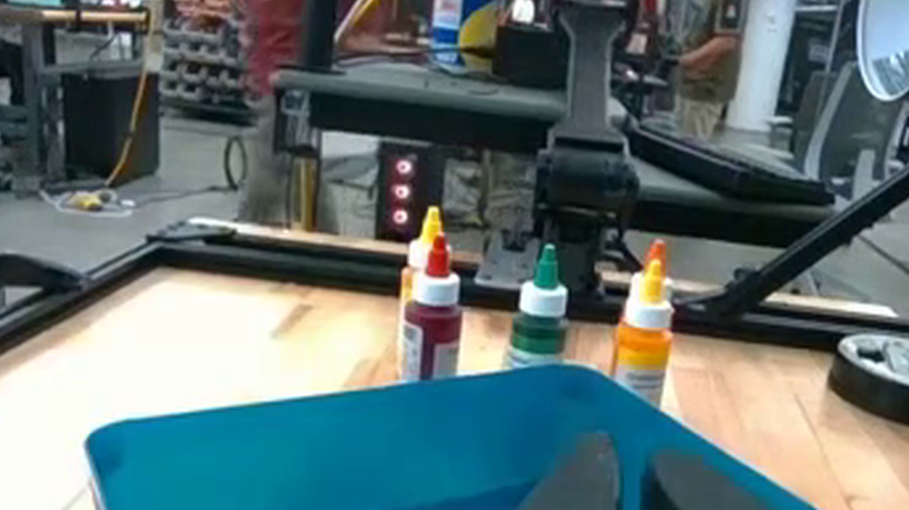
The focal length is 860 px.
1. In the approach direction, what's the distance between the fingertips and the yellow-topped bottle seen at (646, 321)?
~38 centimetres.
2. By how much, and which way, is the yellow-topped bottle seen at (646, 321) off to the side of the gripper?
Right 4 centimetres.
